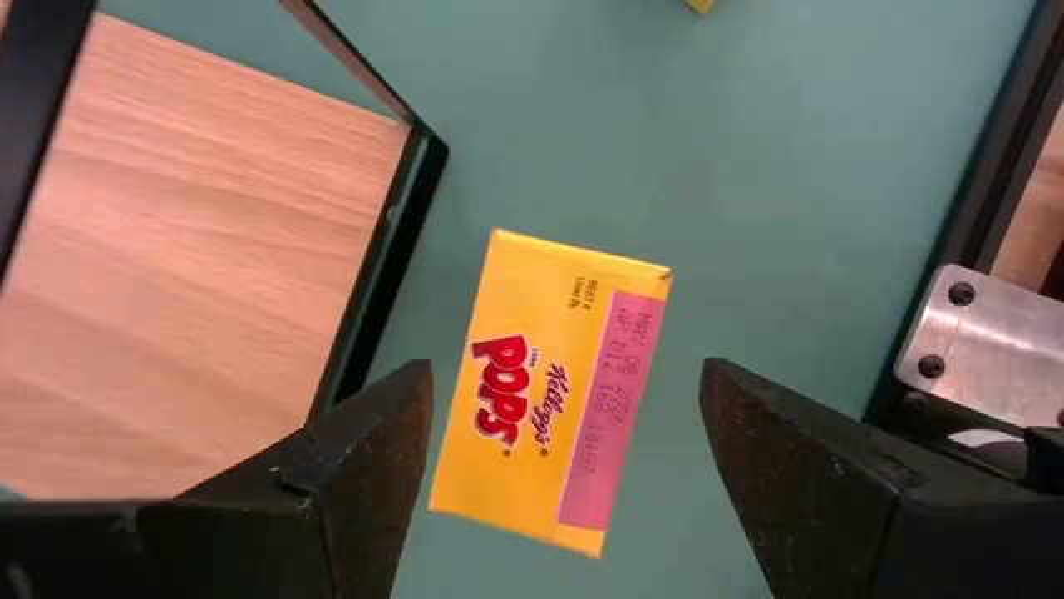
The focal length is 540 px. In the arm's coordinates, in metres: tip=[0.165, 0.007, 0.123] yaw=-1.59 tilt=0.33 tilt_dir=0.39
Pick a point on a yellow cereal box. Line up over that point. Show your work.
Yellow cereal box: pixel (554, 388)
Where the gripper would land: (582, 378)
Gap right in the picture ~ -0.006 m
Gap up in the picture ~ -0.002 m
Picture right, in the arm's axes = (cos(yaw), sin(yaw)) = (cos(-1.59), sin(-1.59)) = (-0.019, -1.000)
Picture up, in the arm's axes = (-sin(yaw), cos(yaw)) = (1.000, -0.019)
Move = gap right * picture right + gap up * picture up = -0.006 * (-0.019, -1.000) + (-0.002) * (1.000, -0.019) = (-0.002, 0.006) m
Target = tip + move = (0.165, 0.007) + (-0.002, 0.006) = (0.163, 0.013) m
Length of the move = sqrt((-0.002)**2 + 0.006**2) = 0.006 m
Lined up to begin with (within 0.02 m)? 0.006 < 0.02, so yes
